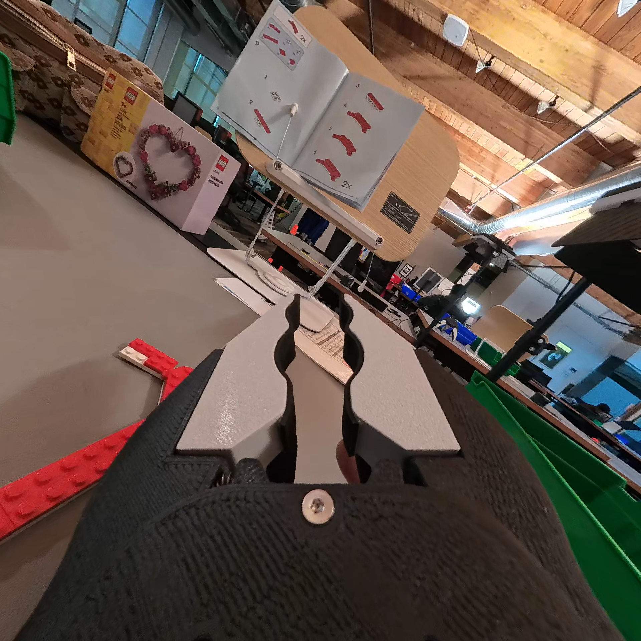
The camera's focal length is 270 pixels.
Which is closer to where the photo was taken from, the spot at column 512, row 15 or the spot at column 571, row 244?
the spot at column 571, row 244
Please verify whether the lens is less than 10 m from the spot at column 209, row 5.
yes
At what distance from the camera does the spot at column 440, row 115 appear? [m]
approximately 4.665 m
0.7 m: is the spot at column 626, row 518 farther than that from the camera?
no
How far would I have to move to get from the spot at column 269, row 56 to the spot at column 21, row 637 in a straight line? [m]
approximately 0.518 m
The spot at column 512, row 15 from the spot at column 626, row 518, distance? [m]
approximately 3.901 m
